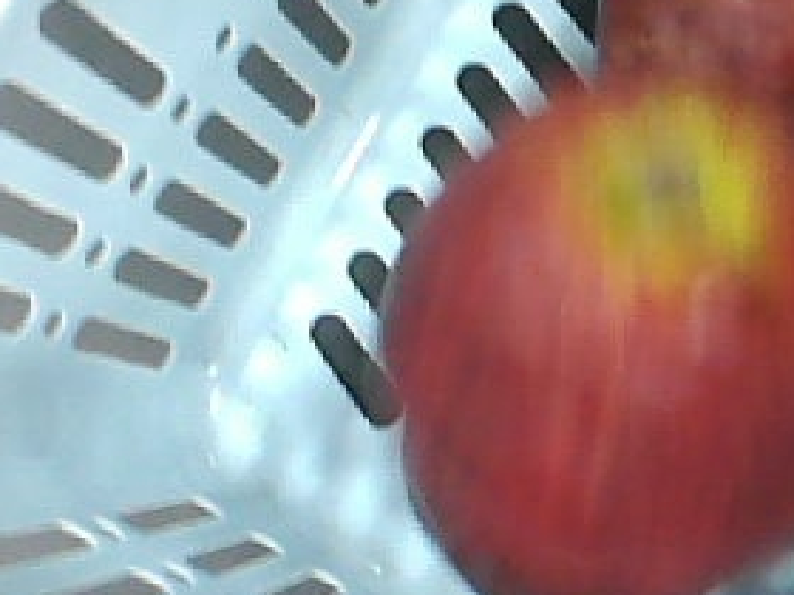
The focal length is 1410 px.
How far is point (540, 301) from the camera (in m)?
0.205
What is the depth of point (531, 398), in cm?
21.0
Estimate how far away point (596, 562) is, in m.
0.217
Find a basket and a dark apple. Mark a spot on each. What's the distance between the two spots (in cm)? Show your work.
Basket: at (43, 250), depth ≈ 24.8 cm
Dark apple: at (628, 341), depth ≈ 20.1 cm
Gap across the image ≈ 9.9 cm
Depth gap = 24.8 - 20.1 = 4.7 cm
Distance = √(gap across the image² + depth gap²) = √(9.9² + 4.7²) = 11.0 cm
